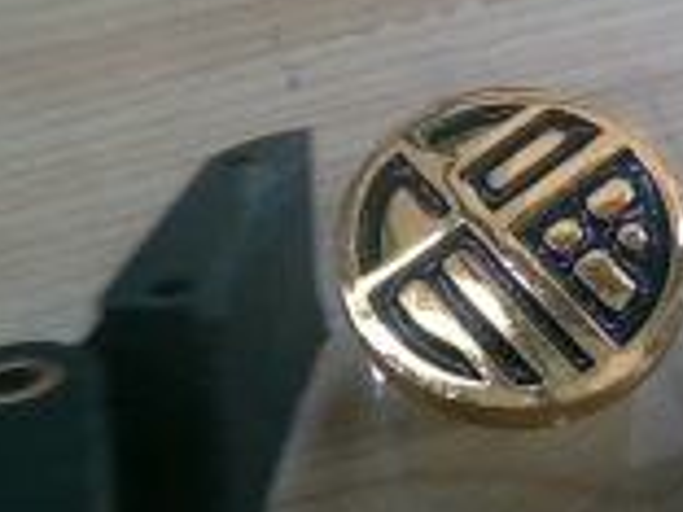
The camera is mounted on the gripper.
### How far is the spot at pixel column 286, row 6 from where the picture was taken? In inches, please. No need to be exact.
6 in

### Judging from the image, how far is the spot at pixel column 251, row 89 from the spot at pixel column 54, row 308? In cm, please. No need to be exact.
4 cm

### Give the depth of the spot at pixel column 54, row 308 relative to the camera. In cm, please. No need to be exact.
13 cm

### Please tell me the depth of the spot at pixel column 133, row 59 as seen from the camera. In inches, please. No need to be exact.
6 in

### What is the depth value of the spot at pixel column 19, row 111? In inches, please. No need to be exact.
6 in

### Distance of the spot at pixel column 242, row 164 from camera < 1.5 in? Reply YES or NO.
NO

